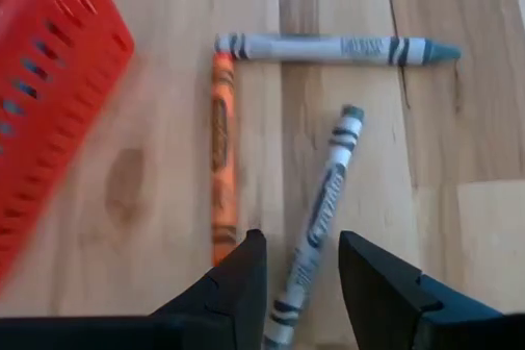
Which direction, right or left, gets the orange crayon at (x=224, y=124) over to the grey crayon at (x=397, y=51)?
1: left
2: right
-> 2
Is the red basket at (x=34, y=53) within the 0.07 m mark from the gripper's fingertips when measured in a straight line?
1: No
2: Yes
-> 1
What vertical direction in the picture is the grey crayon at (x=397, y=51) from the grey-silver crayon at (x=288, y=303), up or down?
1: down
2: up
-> 2
